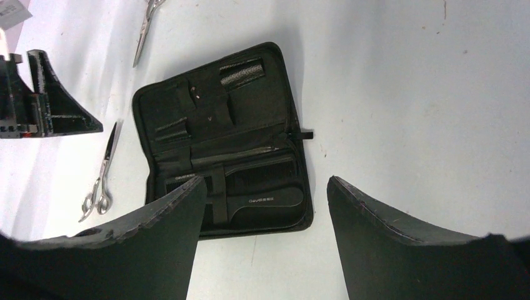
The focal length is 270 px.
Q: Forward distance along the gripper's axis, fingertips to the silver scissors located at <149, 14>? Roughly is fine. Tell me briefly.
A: Estimated 39 cm.
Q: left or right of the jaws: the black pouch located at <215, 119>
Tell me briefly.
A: Easy: left.
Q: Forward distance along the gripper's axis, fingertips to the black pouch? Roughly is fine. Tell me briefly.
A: Around 16 cm to go.
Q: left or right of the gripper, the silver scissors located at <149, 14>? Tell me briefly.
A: Left, as far as I can tell.
